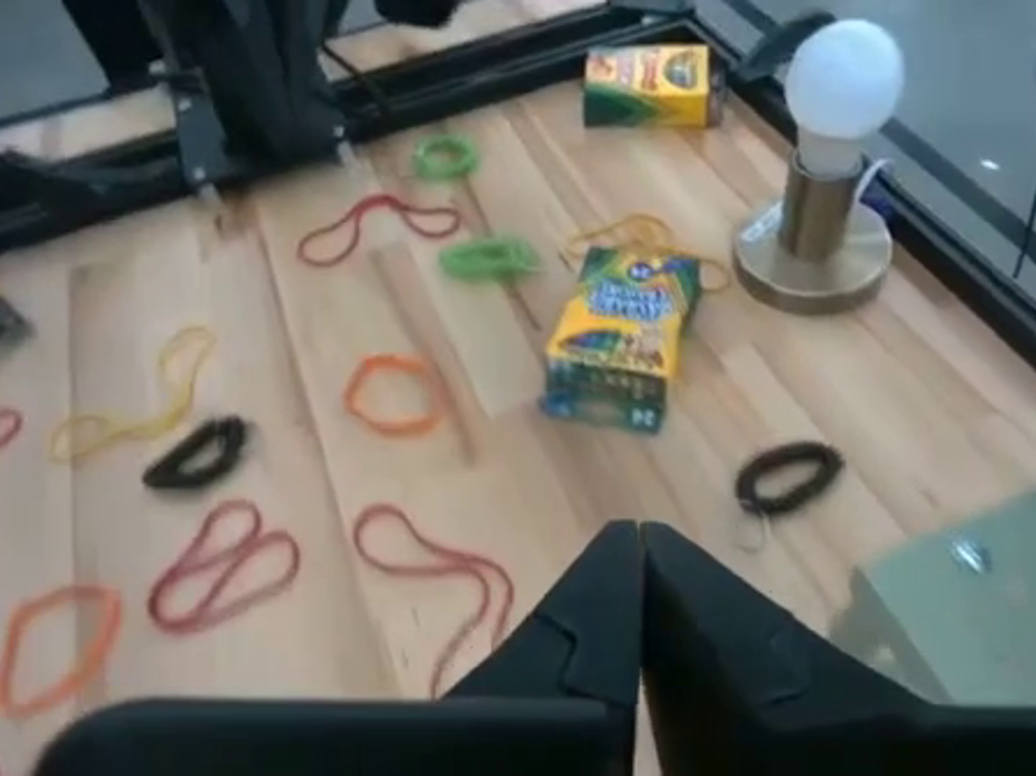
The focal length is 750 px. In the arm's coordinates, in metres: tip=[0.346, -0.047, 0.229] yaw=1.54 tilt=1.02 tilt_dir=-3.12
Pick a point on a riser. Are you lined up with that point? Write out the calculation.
Riser: at (1025, 605)
Going straight down, the gripper lands: below the image
Error right in the image: about 0.097 m
Error up in the image: about 0.028 m
Image right, in the arm's axes = (cos(yaw), sin(yaw)) = (cos(1.54), sin(1.54)) = (0.031, 1.000)
Image up, in the arm's axes = (-sin(yaw), cos(yaw)) = (-1.000, 0.031)
Move = error right * image right + error up * image up = 0.097 * (0.031, 1.000) + 0.028 * (-1.000, 0.031) = (-0.025, 0.098) m
Target = tip + move = (0.346, -0.047) + (-0.025, 0.098) = (0.321, 0.051) m
Length of the move = sqrt((-0.025)^2 + 0.098^2) = 0.101 m
Lined up (within 0.02 m)? 0.101 >= 0.02, so no
